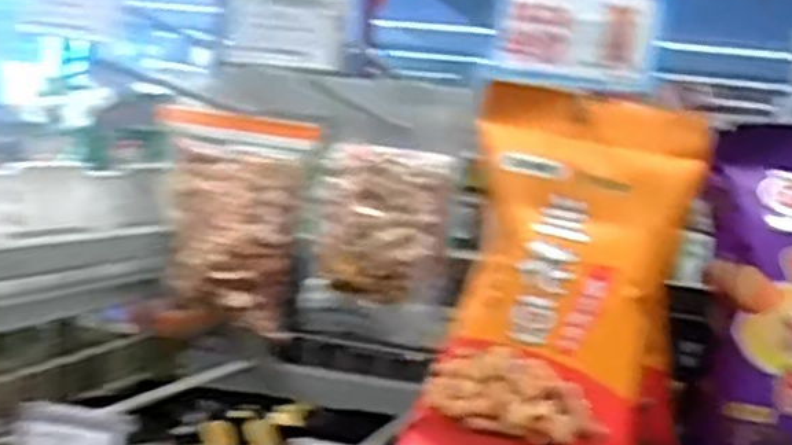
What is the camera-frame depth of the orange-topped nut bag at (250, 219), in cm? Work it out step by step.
Edge pixels: (242, 113), (242, 328)
Actual span parallel to the image plane ≈ 16.1 cm
Apparent span = 328 - 113 = 215 px
Focal length ≈ 960 px
Distance from the camera = focal length * actual span / apparent span = 960 * 16.1 / 215 = 71.9 cm
